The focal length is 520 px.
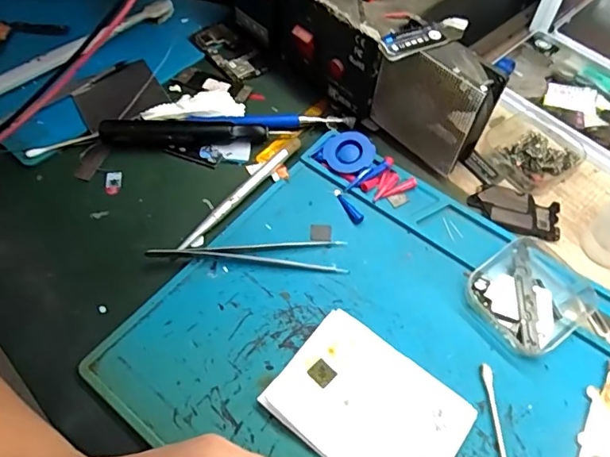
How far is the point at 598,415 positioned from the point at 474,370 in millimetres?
70

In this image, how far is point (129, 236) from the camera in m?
0.354

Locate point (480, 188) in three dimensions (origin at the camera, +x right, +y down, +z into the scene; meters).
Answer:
(0.131, -0.030, 0.385)

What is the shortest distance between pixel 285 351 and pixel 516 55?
341 millimetres

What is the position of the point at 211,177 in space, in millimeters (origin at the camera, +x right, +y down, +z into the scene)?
(-70, -38, 384)

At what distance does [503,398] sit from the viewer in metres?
0.298

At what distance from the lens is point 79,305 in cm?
32.8

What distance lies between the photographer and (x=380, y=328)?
0.322m

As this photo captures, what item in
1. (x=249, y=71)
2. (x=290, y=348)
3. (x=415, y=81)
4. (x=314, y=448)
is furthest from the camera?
(x=249, y=71)

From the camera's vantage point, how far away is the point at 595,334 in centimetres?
31.7

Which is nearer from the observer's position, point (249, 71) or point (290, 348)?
point (290, 348)

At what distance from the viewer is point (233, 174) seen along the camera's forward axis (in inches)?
15.22

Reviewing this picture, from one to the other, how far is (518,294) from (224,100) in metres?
0.267

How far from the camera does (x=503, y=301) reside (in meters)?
0.324

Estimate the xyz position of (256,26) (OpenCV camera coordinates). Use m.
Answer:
(-0.040, -0.167, 0.425)

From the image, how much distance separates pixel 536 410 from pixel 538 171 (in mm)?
179

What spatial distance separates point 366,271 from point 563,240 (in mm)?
144

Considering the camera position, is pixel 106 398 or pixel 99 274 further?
pixel 99 274

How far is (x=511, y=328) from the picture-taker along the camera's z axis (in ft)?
1.047

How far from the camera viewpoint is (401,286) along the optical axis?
33.5 centimetres

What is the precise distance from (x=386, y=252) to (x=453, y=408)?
10.7cm

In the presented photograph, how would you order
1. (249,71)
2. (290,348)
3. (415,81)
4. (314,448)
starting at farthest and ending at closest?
1. (249,71)
2. (415,81)
3. (290,348)
4. (314,448)

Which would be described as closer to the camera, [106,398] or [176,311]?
[106,398]
